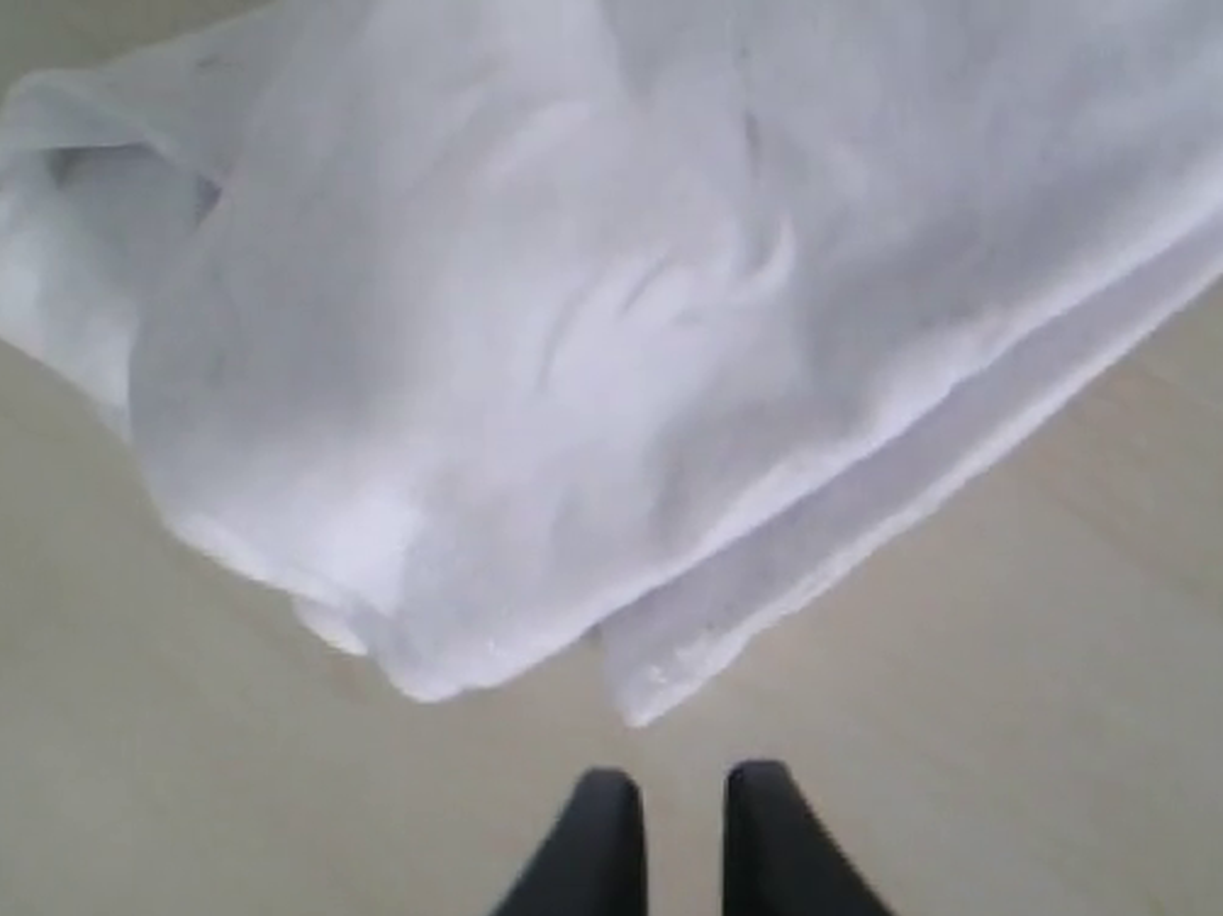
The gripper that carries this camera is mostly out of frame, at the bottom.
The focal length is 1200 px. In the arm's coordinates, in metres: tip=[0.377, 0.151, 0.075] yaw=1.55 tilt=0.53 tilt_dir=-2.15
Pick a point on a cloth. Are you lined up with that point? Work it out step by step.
Cloth: at (517, 327)
Spot straight below the gripper: (894, 717)
Gap right in the image ≈ -0.058 m
Gap up in the image ≈ 0.060 m
Image right, in the arm's axes = (cos(yaw), sin(yaw)) = (cos(1.55), sin(1.55)) = (0.021, 1.000)
Image up, in the arm's axes = (-sin(yaw), cos(yaw)) = (-1.000, 0.021)
Move = gap right * image right + gap up * image up = -0.058 * (0.021, 1.000) + 0.060 * (-1.000, 0.021) = (-0.061, -0.057) m
Goal = tip + move = (0.377, 0.151) + (-0.061, -0.057) = (0.316, 0.094) m
Distance to move = sqrt((-0.061)^2 + (-0.057)^2) = 0.083 m
Lined up (within 0.02 m)? 0.083 >= 0.02, so no
